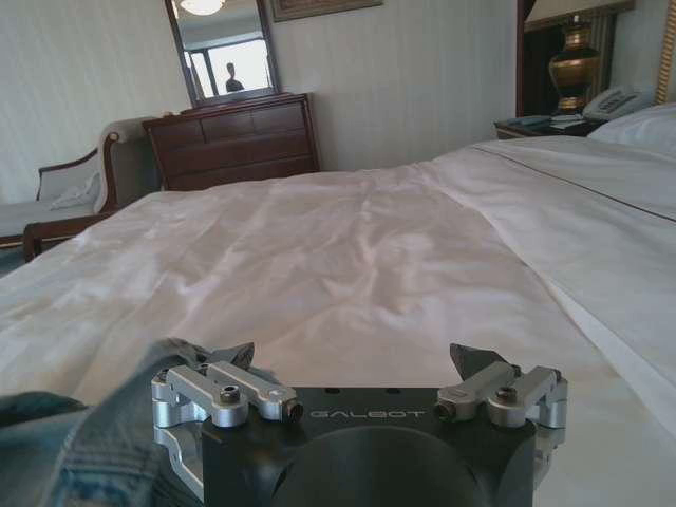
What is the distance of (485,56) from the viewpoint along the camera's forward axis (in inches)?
124.38

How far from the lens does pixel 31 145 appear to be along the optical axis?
11.338ft

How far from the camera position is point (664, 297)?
40.4 cm

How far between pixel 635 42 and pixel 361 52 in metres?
1.833

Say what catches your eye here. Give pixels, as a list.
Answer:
- jacket (63, 445)

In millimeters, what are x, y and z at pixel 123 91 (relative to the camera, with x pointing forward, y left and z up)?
(3285, 1681, 1319)

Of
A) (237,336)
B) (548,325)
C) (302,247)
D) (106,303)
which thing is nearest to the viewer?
(548,325)

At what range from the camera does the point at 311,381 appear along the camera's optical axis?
0.450 m

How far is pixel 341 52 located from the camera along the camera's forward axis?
3.164 metres

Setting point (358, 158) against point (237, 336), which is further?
point (358, 158)

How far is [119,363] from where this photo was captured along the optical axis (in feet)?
1.752

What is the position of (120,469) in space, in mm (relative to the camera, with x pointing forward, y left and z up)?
(253, 131, -132)

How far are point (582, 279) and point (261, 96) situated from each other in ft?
10.130

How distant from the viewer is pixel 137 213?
50.81 inches

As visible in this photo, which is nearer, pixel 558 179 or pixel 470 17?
pixel 558 179

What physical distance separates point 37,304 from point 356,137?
2.953 m

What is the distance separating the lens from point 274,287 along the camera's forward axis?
2.136 feet

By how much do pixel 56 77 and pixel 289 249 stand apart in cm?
352.5
